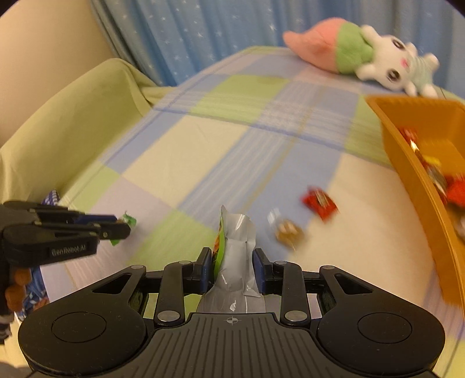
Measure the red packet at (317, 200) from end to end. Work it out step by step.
Real size ≈ 3.6 cm
Opposite edges: (307, 190), (332, 215)
Size in the image = √((332 - 307)² + (215 - 190)²) = 35 px
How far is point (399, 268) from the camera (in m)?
0.154
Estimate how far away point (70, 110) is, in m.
0.840
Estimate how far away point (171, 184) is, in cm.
28.9
